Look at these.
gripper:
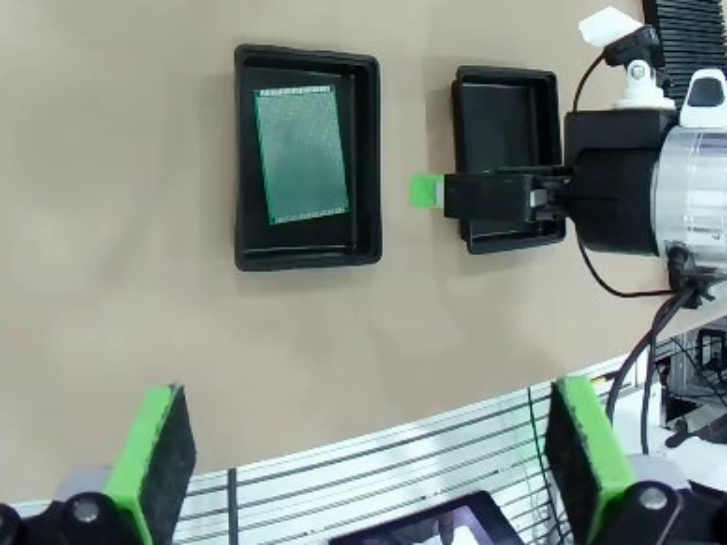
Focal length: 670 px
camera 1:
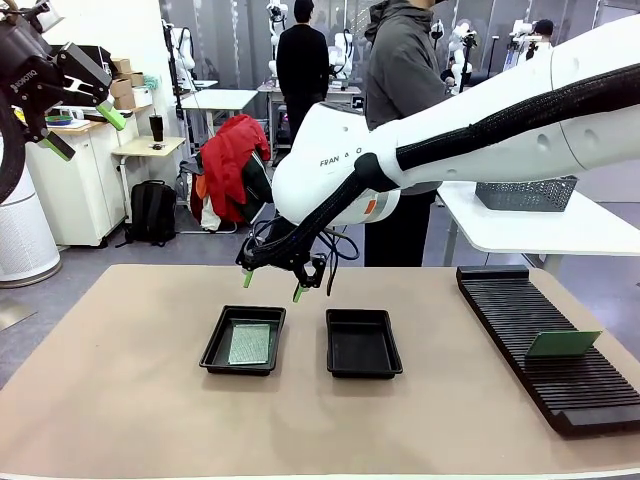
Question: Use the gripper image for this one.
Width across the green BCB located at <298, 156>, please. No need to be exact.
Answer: That'd be about 8 centimetres.

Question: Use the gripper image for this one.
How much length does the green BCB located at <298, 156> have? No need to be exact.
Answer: It comes to about 12 centimetres.

